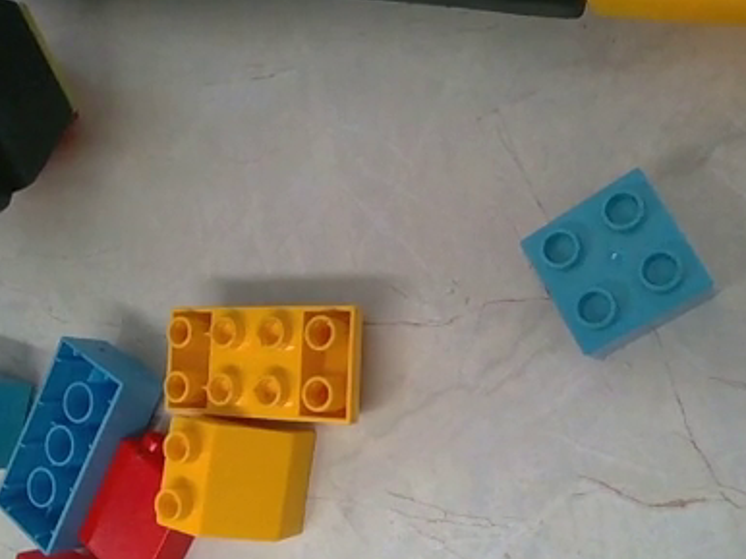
**If a pan meant to centre the yellow brick @ (x=236, y=476) went the right way but far too far, which edge of the view would the yellow brick @ (x=236, y=476) drift toward, left or right? Return JSON.**
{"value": "right"}

**Sliding the camera sideways to get the yellow brick @ (x=236, y=476) out of the shot quickest, which way should it move, left or right? Return JSON.**
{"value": "right"}

